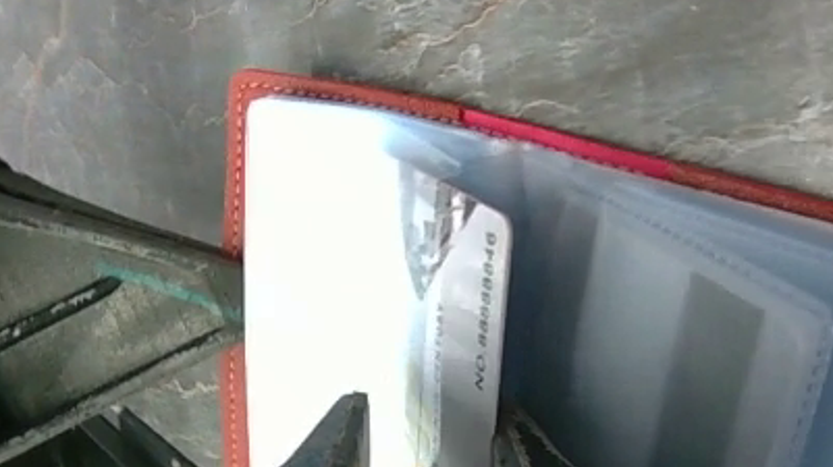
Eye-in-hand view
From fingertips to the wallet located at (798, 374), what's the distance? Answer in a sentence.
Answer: From the fingertips, the distance to the wallet located at (798, 374) comes to 68 millimetres.
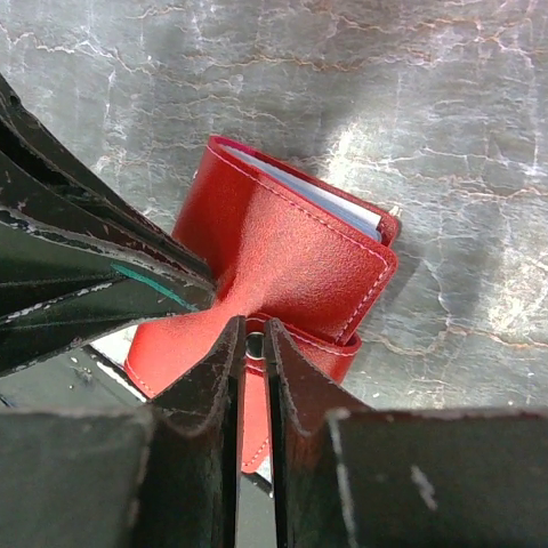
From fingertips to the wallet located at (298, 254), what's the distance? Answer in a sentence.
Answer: From the fingertips, the distance to the wallet located at (298, 254) comes to 29 millimetres.
